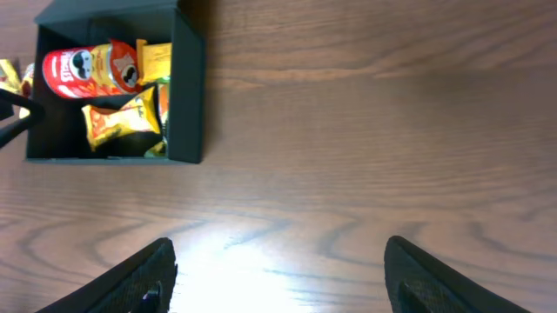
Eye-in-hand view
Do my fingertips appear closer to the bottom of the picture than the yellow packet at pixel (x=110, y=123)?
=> yes
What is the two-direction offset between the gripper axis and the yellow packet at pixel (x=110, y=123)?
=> 8.6 inches left, 1.7 inches down
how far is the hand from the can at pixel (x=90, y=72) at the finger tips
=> about 14.7 inches
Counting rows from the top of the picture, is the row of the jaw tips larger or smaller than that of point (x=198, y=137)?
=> larger
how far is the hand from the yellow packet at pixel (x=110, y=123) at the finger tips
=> about 14.2 inches
